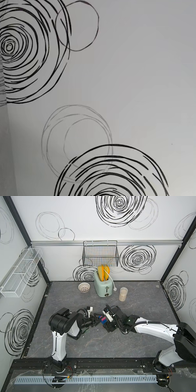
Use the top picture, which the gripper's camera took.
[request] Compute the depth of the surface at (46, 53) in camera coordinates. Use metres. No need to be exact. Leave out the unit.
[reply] 0.72
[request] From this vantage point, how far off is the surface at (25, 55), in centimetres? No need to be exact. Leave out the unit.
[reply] 71
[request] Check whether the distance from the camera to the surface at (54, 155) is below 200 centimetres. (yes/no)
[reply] yes
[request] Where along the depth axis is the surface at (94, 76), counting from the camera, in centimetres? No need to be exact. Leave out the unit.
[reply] 74
